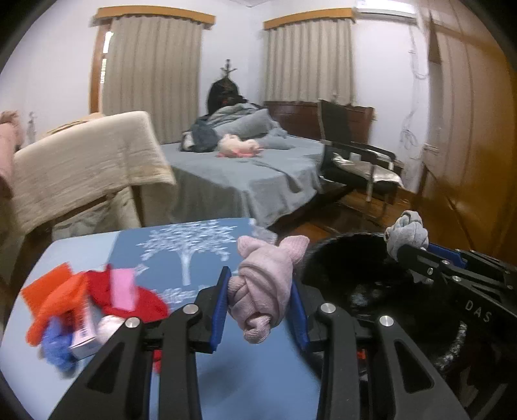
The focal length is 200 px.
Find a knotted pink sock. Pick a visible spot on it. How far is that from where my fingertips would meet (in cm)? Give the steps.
Where the fingertips would meet: pixel (258, 271), depth: about 13.1 cm
Knotted pink sock: pixel (263, 288), depth: about 9.2 cm
Ahead = object depth - fingertip depth = 9.2 - 13.1 = -3.9 cm
Right of the fingertips: about 0.3 cm
Down from the fingertips: about -0.2 cm
Straight-line distance = sqrt(ahead^2 + right^2 + down^2) = sqrt((-3.9)^2 + 0.3^2 + (-0.2)^2) = 3.9 cm
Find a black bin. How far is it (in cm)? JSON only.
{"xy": [372, 281], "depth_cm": 38.8}
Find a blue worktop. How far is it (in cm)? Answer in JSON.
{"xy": [181, 258], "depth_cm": 33.6}
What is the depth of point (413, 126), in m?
1.59
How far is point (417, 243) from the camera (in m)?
0.12
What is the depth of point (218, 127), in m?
1.61
